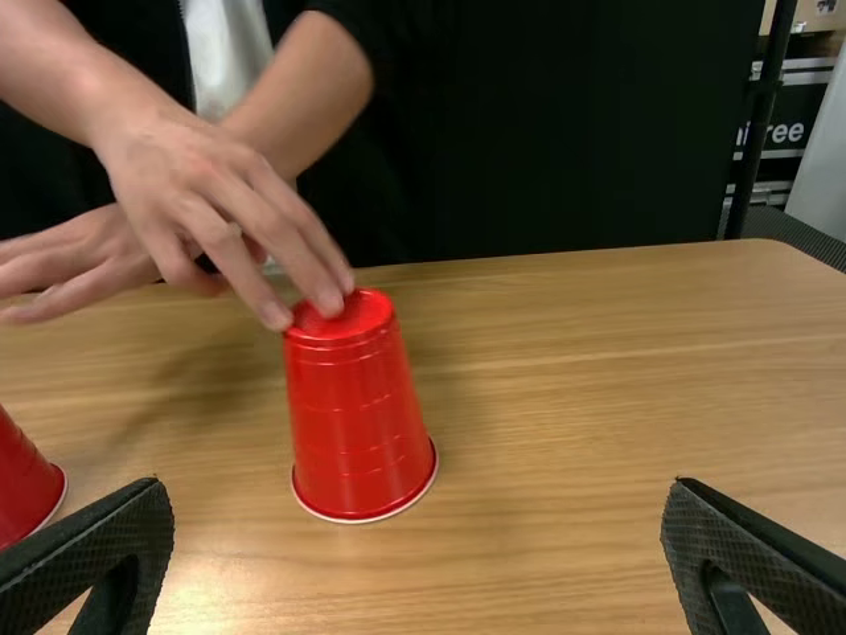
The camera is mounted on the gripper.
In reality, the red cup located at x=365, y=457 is 2.8 inches wide.
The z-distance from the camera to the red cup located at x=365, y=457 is 11.2 inches.
